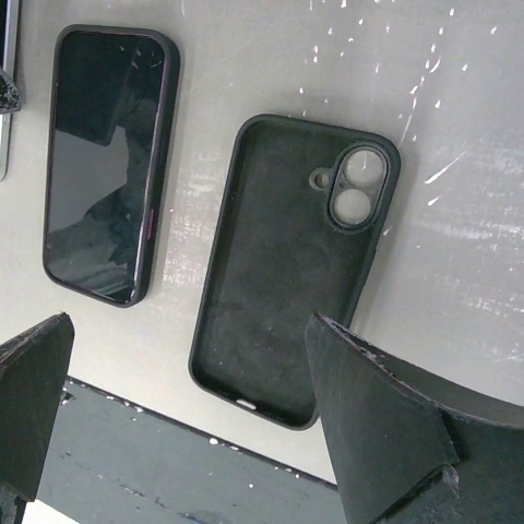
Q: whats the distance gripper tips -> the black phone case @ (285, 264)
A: Estimated at 9 centimetres.
